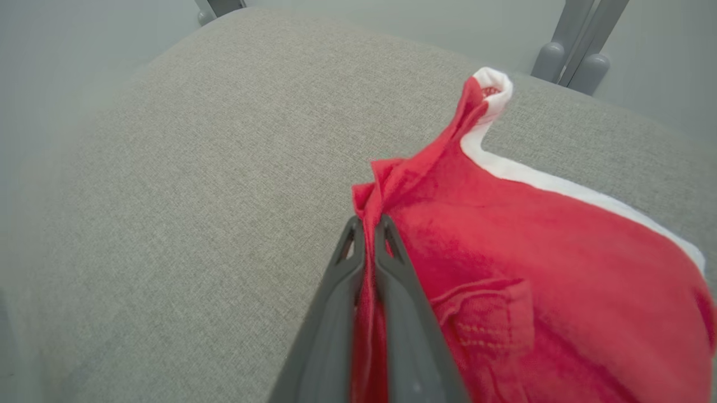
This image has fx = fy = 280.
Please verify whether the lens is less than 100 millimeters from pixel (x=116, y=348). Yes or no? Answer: no
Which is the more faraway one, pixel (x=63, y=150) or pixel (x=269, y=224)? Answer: Between pixel (x=63, y=150) and pixel (x=269, y=224), the one lying at greater depth is pixel (x=63, y=150).
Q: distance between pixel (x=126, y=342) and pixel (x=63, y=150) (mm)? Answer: The distance separating pixel (x=126, y=342) and pixel (x=63, y=150) is roughly 289 millimeters.
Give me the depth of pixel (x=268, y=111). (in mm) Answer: The distance from the camera to pixel (x=268, y=111) is 275 millimeters.
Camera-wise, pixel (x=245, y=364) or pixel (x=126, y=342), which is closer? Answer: Between pixel (x=245, y=364) and pixel (x=126, y=342), the one more in the foreground is pixel (x=245, y=364).
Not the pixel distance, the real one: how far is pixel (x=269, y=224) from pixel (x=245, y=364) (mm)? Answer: Measured in 3D, the distance from pixel (x=269, y=224) to pixel (x=245, y=364) is 92 millimeters.
